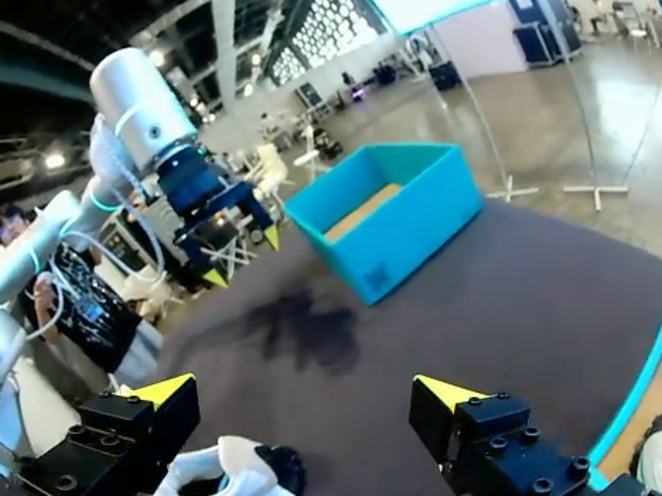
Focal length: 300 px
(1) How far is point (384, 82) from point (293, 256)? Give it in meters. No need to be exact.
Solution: 6.3
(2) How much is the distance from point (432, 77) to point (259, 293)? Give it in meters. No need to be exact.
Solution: 5.5
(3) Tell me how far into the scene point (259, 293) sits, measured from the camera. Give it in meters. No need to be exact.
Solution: 0.8
